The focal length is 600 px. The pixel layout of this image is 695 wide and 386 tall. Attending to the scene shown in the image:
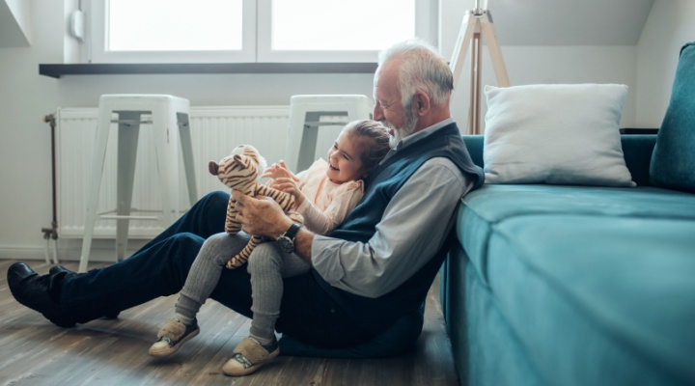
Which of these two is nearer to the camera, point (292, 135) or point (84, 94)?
point (292, 135)

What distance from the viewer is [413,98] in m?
1.51

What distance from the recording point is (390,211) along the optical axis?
131cm

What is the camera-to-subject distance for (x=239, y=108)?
308 cm

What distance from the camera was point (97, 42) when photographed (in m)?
3.37

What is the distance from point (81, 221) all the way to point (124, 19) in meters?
1.15

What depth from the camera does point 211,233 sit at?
6.08 feet

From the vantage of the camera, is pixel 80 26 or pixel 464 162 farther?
pixel 80 26

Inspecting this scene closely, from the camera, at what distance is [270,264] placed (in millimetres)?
1482

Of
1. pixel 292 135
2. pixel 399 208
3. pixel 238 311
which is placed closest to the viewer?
pixel 399 208

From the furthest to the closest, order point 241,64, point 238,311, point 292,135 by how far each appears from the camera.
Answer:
point 241,64, point 292,135, point 238,311

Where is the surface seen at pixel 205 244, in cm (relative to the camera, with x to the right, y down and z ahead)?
(-37, 13, 158)

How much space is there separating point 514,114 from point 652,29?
1.40m

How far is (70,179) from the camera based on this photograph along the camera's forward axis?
313 centimetres

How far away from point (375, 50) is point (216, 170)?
2.06 m

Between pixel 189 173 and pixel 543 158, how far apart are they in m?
1.76

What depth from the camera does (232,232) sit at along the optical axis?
1575 mm

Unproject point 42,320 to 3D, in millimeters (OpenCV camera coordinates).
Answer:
(-986, 414, 1955)

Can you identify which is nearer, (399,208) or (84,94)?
(399,208)

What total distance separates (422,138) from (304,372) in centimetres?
66

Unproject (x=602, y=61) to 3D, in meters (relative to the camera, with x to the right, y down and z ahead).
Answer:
(1.27, -0.66, 3.02)

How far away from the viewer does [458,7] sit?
3.03 metres

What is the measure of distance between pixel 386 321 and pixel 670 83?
1898 millimetres
